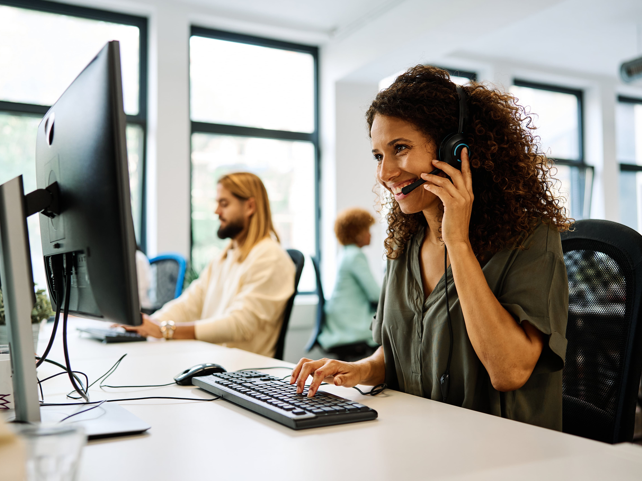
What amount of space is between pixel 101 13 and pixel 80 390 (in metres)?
3.87

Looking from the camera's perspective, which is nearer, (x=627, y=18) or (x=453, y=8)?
(x=453, y=8)

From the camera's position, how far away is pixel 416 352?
1183 mm

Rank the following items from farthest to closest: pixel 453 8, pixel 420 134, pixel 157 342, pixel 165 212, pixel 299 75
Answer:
pixel 299 75 → pixel 165 212 → pixel 453 8 → pixel 157 342 → pixel 420 134

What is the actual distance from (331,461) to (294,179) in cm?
429

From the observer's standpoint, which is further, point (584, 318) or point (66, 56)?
point (66, 56)

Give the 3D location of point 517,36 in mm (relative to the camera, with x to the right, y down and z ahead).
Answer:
(1706, -1768, 4825)

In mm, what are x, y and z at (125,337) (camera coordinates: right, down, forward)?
(-638, 317, 1848)

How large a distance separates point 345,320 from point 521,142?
232 centimetres

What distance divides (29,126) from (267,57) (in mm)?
1913

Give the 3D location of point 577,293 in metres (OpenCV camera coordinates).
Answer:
(0.54, 0.11, 1.16)

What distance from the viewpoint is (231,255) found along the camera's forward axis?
2.54m

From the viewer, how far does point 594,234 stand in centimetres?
114

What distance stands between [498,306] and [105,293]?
672 mm

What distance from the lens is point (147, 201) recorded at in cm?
429

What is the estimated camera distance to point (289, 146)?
4835 mm

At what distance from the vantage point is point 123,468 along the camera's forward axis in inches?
24.9

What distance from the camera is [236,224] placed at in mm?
2499

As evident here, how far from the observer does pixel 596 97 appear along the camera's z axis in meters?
5.87

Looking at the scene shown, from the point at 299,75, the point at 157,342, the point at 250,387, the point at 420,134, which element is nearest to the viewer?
the point at 250,387

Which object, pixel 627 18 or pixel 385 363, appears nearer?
pixel 385 363

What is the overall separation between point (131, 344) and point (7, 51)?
10.1 ft

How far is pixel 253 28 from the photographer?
4.48 m
